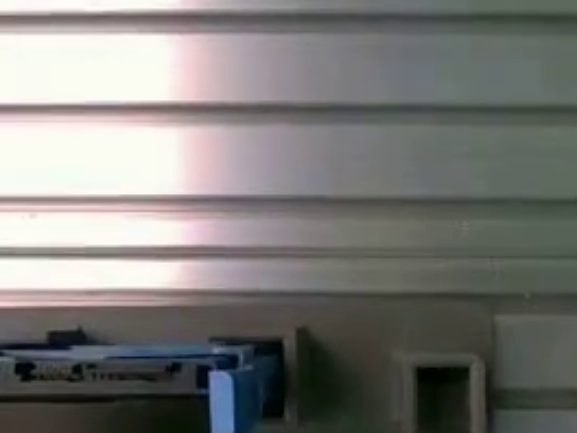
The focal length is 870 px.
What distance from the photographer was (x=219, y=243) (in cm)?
36.9

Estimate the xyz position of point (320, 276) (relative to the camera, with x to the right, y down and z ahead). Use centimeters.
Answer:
(1.4, 2.6, 36.4)

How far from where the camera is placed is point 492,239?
36.1 cm

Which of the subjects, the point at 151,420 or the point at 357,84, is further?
the point at 357,84

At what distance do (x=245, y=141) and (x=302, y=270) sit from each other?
0.196 feet

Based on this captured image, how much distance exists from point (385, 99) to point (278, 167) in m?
0.054

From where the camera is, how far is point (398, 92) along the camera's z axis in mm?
370

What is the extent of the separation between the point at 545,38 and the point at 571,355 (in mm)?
134

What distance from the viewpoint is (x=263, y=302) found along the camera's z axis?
0.365m

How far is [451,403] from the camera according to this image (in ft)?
1.103

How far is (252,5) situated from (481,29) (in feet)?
0.322

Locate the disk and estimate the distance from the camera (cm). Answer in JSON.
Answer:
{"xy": [49, 392], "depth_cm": 21.2}

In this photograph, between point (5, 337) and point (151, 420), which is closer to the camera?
point (151, 420)

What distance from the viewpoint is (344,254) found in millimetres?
365

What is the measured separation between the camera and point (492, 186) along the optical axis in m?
0.363

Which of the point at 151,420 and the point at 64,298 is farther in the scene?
the point at 64,298

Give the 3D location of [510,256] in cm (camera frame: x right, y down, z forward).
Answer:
(9.3, 1.7, 36.0)

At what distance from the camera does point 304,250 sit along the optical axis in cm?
36.6
